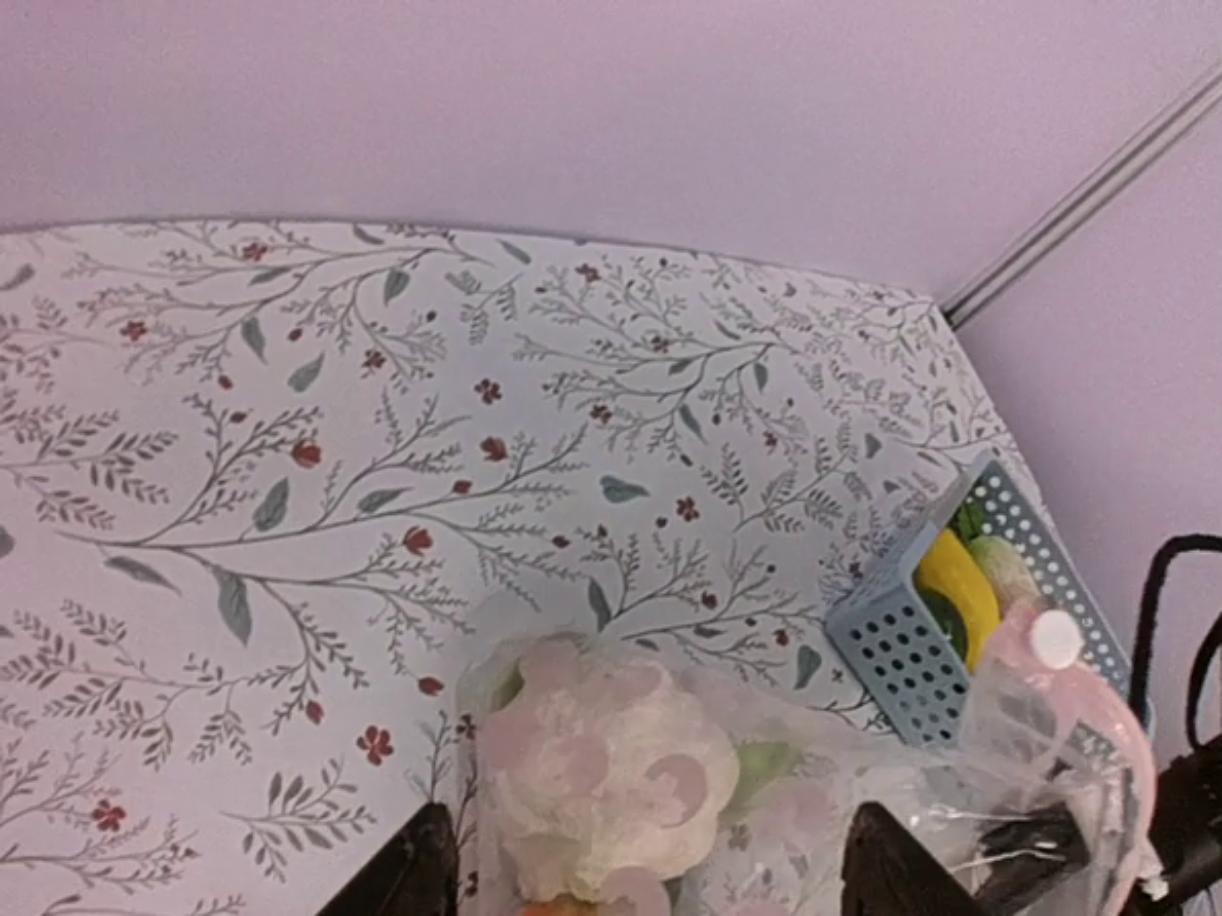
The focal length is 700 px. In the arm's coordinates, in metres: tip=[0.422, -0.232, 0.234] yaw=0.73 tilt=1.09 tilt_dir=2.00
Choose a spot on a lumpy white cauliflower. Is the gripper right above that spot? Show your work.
Lumpy white cauliflower: at (608, 771)
Spot straight below the gripper: (393, 856)
Gap right in the picture: about 0.058 m
Gap up in the picture: about 0.035 m
Picture right, in the arm's axes = (cos(yaw), sin(yaw)) = (cos(0.73), sin(0.73)) = (0.745, 0.667)
Picture up, in the arm's axes = (-sin(yaw), cos(yaw)) = (-0.667, 0.745)
Move = gap right * picture right + gap up * picture up = 0.058 * (0.745, 0.667) + 0.035 * (-0.667, 0.745) = (0.020, 0.065) m
New position = tip + move = (0.422, -0.232) + (0.020, 0.065) = (0.442, -0.167) m
Distance to move = sqrt(0.020^2 + 0.065^2) = 0.068 m
Lined up (within 0.02 m)? 0.068 >= 0.02, so no
